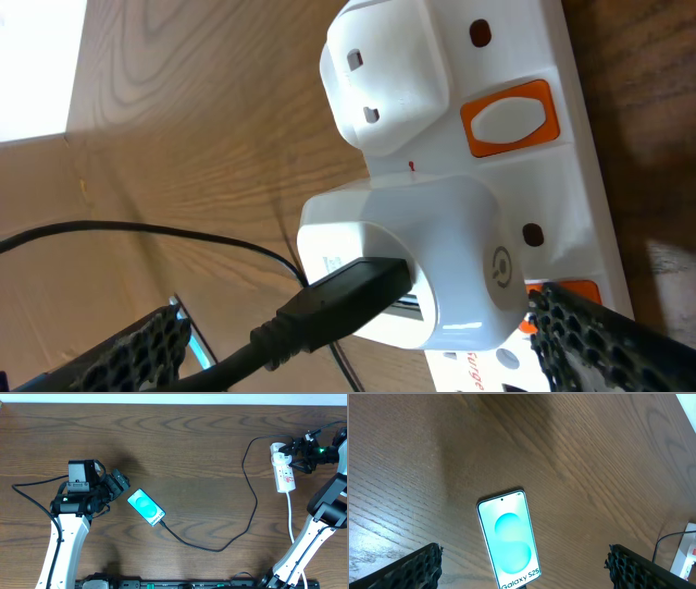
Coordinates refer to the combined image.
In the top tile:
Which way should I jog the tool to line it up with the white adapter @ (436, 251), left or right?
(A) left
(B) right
(B) right
